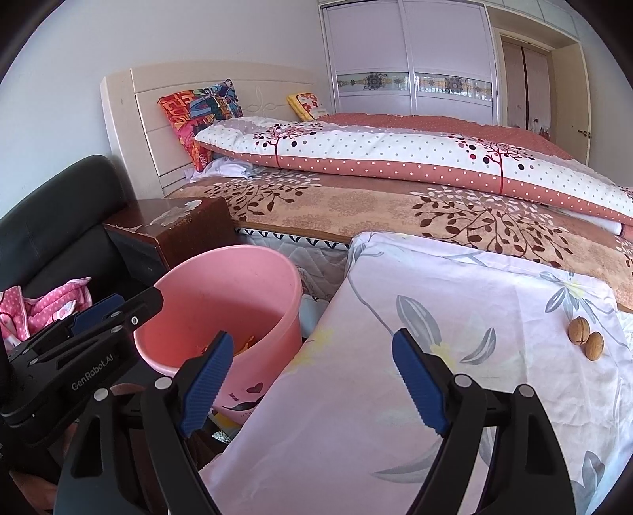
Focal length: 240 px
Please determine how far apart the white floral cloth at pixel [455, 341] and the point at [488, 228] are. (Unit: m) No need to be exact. 0.27 m.
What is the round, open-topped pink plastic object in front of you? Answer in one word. Bin
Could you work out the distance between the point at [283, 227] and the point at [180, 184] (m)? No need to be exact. 0.70 m.
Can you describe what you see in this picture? A gripper with blue pads reaches over a pale leaf-print cloth with two walnuts on it, beside a pink bin, with a made-up bed and a sliding-door wardrobe in a bedroom behind.
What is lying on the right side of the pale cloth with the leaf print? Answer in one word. Walnuts
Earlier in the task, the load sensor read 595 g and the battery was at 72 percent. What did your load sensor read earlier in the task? 595 g
